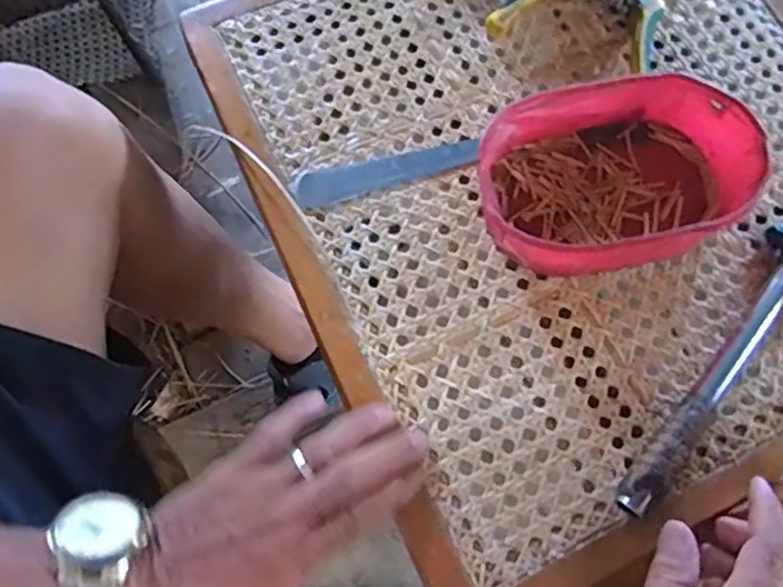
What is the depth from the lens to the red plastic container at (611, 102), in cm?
46.9
